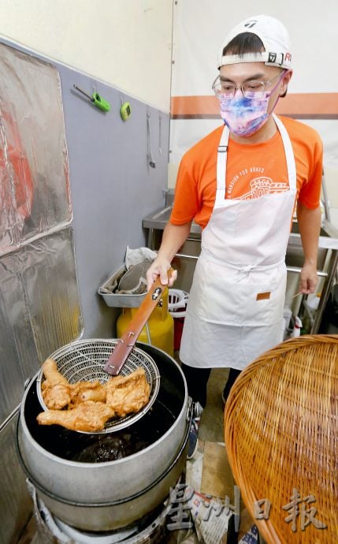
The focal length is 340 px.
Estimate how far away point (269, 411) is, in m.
0.807
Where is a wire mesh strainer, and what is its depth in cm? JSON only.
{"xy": [93, 369], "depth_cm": 82.6}
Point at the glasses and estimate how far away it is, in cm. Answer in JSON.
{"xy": [243, 87], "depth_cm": 89.0}
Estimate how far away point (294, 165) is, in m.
1.001
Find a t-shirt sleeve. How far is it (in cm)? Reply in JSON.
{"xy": [313, 176], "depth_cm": 108.5}
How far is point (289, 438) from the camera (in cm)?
80.1
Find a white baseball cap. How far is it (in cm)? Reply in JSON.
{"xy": [268, 39], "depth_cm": 83.6}
